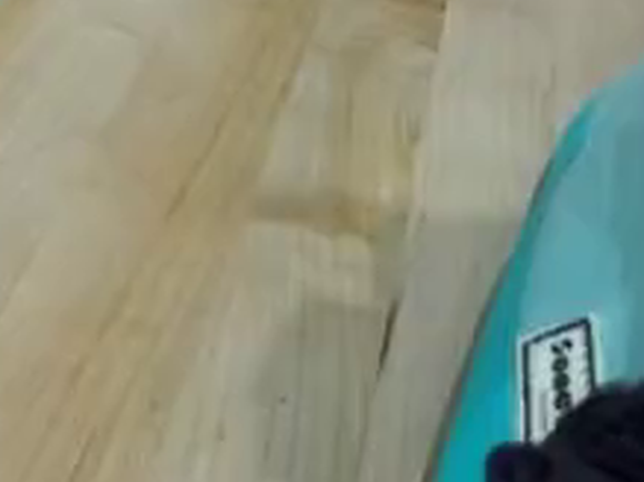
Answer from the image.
Depth estimate for the point at (x=398, y=380), please.
~10.8 in
From this vantage point, how far off is the point at (x=380, y=462)?
~10.0 in
Determine whether the point at (x=219, y=136) is positioned at a distance of less than 20 in from the camera.
yep
How far is the point at (x=251, y=39) from where the picture was taken?
~14.9 in
How far apart are the point at (x=219, y=136) and the point at (x=419, y=459) in real space, point to point?
~5.0 in
The point at (x=545, y=16) or the point at (x=419, y=459), farther from camera?
the point at (x=545, y=16)
Check whether the distance from the camera to the point at (x=498, y=166) exceeds 26 in.
nope
